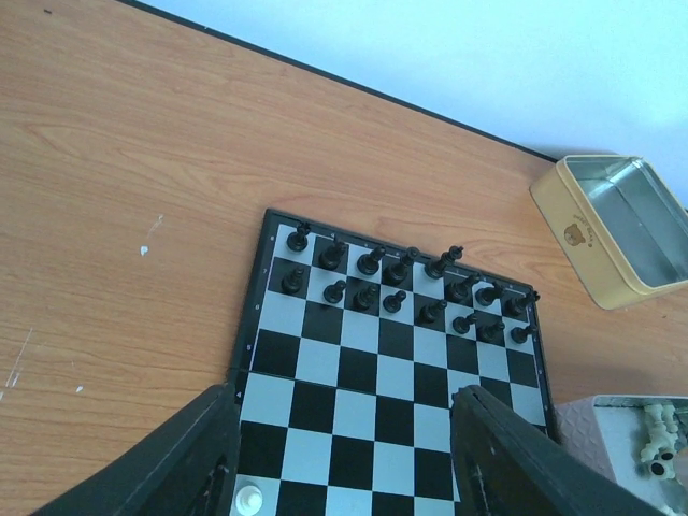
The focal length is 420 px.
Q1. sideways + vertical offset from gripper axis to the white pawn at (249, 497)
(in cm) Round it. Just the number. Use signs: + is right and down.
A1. (-6, 16)

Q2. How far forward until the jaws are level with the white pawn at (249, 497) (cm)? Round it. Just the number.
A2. 10

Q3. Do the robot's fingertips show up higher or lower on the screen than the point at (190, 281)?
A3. lower

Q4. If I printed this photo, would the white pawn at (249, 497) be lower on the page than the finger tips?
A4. yes

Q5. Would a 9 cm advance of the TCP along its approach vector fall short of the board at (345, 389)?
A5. yes

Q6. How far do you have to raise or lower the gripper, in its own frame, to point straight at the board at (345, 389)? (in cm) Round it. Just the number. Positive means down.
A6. 14

